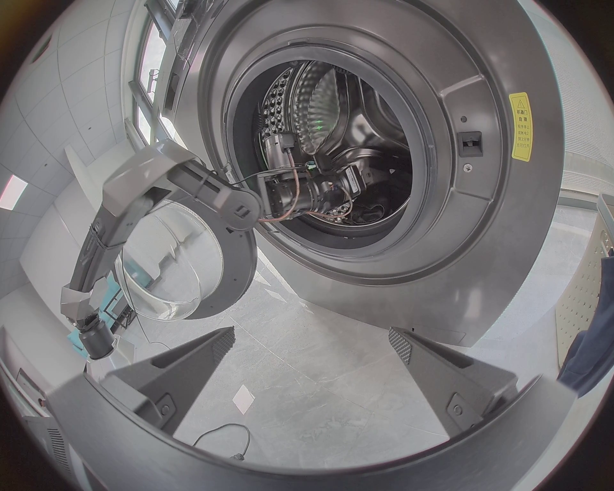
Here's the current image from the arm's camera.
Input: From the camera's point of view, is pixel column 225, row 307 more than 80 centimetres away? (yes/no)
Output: No
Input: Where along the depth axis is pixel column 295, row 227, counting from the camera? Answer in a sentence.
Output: The camera is 35.3 centimetres from pixel column 295, row 227.
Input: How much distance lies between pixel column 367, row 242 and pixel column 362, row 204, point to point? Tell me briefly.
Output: Just about 10.0 centimetres.
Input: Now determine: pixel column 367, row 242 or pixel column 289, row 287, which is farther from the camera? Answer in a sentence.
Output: That's pixel column 289, row 287.
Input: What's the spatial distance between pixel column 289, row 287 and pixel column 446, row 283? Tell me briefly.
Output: Straight line: 49.9 centimetres.
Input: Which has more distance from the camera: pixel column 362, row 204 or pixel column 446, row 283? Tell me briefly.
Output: pixel column 362, row 204
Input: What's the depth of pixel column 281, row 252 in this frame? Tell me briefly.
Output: Depth: 43.3 centimetres.
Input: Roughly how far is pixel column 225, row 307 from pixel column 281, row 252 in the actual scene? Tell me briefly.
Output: Best guess: 23.6 centimetres.
